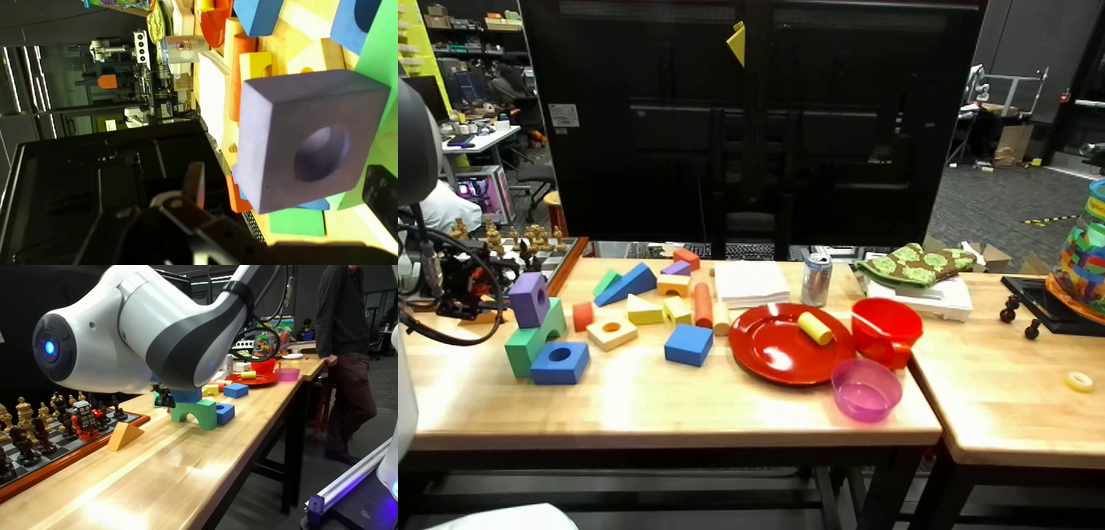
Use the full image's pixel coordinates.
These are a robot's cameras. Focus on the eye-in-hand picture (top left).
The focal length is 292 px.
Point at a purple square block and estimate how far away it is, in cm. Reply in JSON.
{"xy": [282, 139], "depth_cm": 15.1}
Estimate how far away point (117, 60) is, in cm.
447.8
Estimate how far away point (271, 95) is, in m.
0.146
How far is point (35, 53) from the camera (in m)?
4.350
